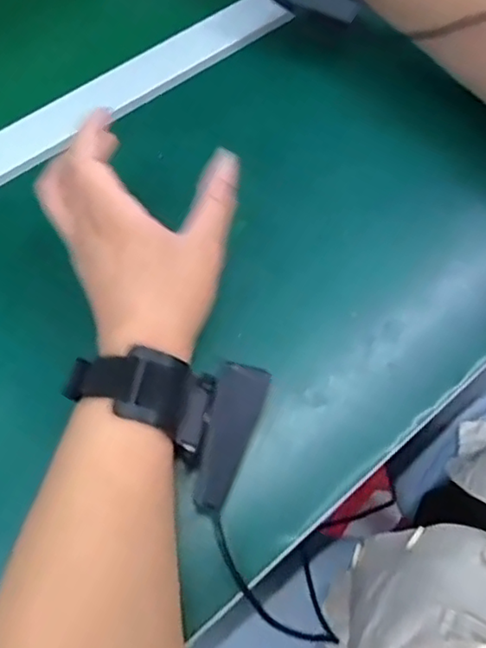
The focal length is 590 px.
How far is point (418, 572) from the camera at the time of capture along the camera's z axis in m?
0.323

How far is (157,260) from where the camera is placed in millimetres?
308

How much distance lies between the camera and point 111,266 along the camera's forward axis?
11.91 inches

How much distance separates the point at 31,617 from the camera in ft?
0.883

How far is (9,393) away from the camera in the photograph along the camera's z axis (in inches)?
15.51

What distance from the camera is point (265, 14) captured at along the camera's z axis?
444 millimetres

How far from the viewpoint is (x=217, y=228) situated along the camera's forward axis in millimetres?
316

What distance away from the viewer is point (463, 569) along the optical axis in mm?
301
